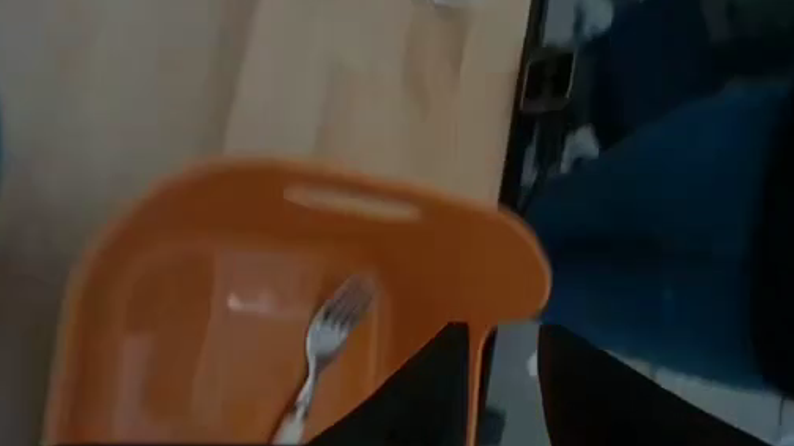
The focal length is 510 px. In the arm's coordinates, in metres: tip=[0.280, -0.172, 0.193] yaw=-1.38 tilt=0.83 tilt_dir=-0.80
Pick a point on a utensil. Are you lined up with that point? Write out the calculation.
Utensil: pixel (339, 315)
Spot straight below the gripper: (214, 318)
Error right in the image ≈ 0.070 m
Error up in the image ≈ 0.000 m
Image right, in the arm's axes = (cos(yaw), sin(yaw)) = (cos(-1.38), sin(-1.38)) = (0.190, -0.982)
Image up, in the arm's axes = (-sin(yaw), cos(yaw)) = (0.982, 0.190)
Move = error right × image right + error up × image up = 0.070 × (0.190, -0.982) + 0.000 × (0.982, 0.190) = (0.013, -0.069) m
Goal = tip + move = (0.280, -0.172) + (0.013, -0.069) = (0.293, -0.241) m
Length of the move = √(0.013² + (-0.069)²) = 0.070 m
Lined up (within 0.02 m)? 0.070 ≥ 0.02, so no
